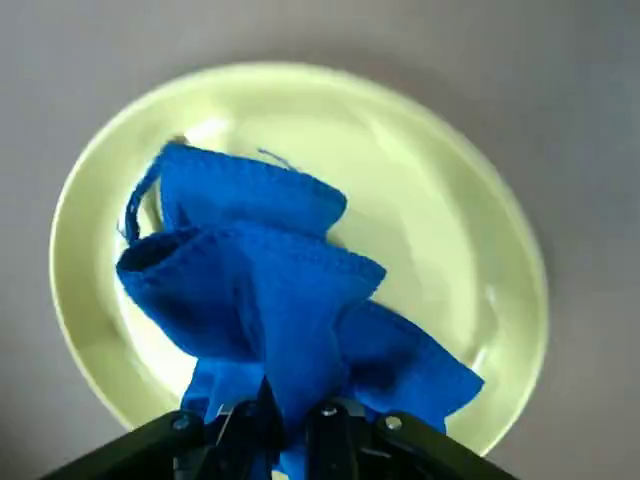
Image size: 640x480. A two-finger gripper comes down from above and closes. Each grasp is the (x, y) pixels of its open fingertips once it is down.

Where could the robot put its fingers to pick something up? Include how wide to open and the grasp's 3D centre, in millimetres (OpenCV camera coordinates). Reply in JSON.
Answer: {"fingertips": [[271, 31], [285, 205]], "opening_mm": 55, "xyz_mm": [-14, -39, 128]}

